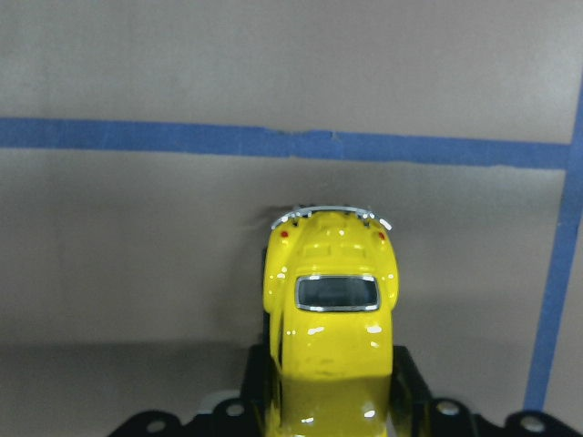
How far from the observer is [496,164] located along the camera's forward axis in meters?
0.161

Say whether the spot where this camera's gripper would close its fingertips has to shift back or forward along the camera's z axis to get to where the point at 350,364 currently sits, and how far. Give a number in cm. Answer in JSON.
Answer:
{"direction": "back", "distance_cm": 3.4}

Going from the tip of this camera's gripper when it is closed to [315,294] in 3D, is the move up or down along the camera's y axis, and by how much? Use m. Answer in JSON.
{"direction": "up", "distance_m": 0.035}

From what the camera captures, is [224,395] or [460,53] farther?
[460,53]

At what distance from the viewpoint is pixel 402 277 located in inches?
6.62

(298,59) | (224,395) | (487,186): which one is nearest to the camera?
(224,395)

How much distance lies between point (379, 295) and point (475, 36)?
3.79 inches

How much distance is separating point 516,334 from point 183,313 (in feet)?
0.460

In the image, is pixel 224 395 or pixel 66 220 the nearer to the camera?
pixel 224 395

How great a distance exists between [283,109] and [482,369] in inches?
5.47

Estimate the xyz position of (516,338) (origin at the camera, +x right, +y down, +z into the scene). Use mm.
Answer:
(96, 52, 182)

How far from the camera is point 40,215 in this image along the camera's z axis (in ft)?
0.489

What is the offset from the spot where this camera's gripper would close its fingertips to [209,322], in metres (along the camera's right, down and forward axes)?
(-0.046, -0.017, 0.006)

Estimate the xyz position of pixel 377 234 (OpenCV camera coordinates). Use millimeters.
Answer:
(27, 6, 139)

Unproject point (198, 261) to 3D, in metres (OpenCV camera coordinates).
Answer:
(-0.037, 0.017, 0.158)

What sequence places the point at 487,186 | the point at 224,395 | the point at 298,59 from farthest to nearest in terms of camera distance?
1. the point at 487,186
2. the point at 298,59
3. the point at 224,395

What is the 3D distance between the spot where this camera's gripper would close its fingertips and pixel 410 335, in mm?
40

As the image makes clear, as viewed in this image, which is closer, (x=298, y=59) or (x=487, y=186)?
(x=298, y=59)

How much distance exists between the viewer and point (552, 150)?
0.163 meters

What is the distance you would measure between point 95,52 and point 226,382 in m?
0.133

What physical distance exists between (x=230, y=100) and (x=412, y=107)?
6.4cm

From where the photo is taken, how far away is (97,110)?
142 mm

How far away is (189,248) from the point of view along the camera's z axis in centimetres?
15.7

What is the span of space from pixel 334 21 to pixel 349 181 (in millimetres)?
55

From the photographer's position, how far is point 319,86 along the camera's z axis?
146mm

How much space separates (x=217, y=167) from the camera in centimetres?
15.0

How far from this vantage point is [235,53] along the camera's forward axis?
0.140 m
